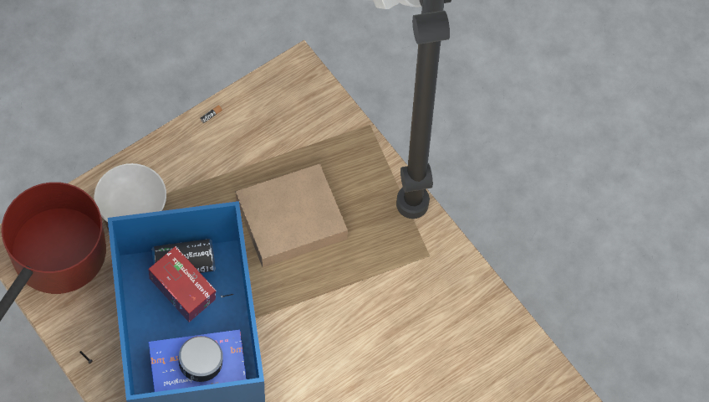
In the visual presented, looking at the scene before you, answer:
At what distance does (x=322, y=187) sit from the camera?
3.463m

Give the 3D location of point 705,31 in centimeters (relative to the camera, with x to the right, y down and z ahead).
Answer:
(93.8, -45.3, 445.6)

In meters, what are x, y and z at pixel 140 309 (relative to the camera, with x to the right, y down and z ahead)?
(-0.433, 0.219, 3.376)

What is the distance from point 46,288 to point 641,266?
155.1 centimetres

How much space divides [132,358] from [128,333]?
5.3cm

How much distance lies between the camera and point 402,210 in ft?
11.379

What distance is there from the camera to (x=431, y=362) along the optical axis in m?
3.354

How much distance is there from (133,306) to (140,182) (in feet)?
0.911

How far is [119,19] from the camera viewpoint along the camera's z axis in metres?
4.407

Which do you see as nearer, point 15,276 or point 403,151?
point 15,276

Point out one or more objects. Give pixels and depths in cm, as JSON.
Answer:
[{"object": "can", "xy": [201, 358], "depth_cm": 320.8}, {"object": "box", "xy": [291, 215], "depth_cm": 343.2}]

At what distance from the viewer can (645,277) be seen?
4138mm

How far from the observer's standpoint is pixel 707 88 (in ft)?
14.370

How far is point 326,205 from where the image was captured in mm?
3445

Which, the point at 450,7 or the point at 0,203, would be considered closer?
the point at 0,203

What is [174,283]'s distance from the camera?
325.0 cm

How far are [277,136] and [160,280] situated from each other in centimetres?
48.0

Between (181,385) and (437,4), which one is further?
(181,385)
